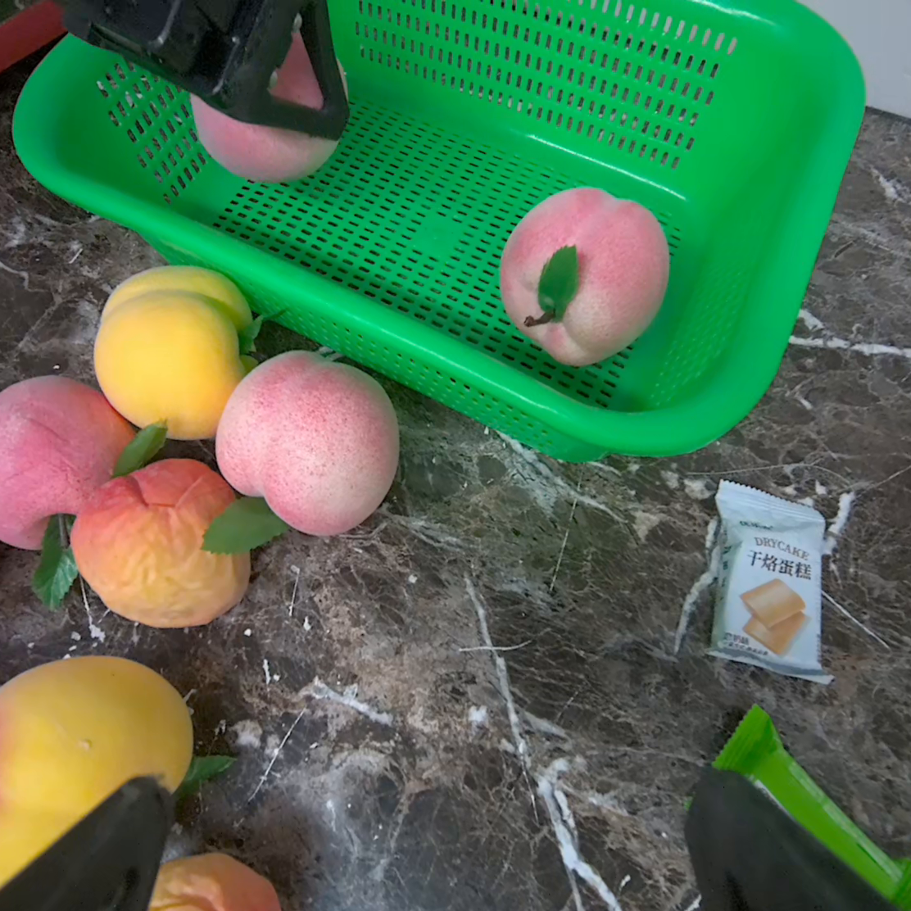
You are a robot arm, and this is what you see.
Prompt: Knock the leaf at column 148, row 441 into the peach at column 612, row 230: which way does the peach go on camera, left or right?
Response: right

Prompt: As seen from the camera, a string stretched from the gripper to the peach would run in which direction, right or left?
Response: right

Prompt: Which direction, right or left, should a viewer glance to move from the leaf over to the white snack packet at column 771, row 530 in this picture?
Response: right

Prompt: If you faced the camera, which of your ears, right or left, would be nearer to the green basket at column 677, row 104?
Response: left

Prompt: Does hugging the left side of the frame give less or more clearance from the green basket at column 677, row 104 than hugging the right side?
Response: more

